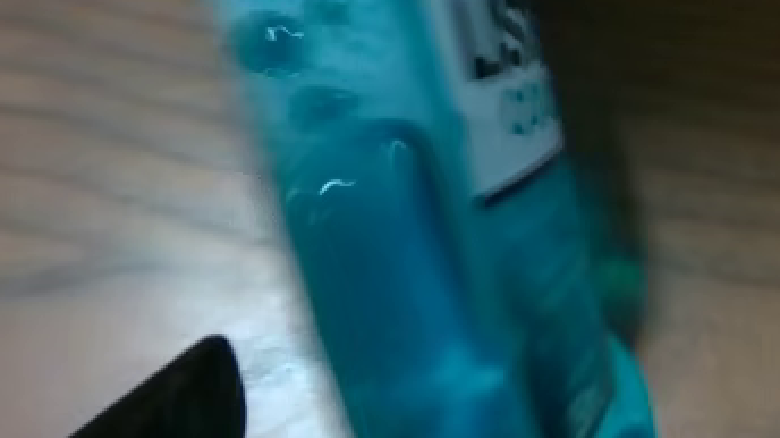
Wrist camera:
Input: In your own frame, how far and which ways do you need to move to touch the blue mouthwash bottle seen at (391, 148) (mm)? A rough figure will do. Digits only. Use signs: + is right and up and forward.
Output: (-10, +40, -9)
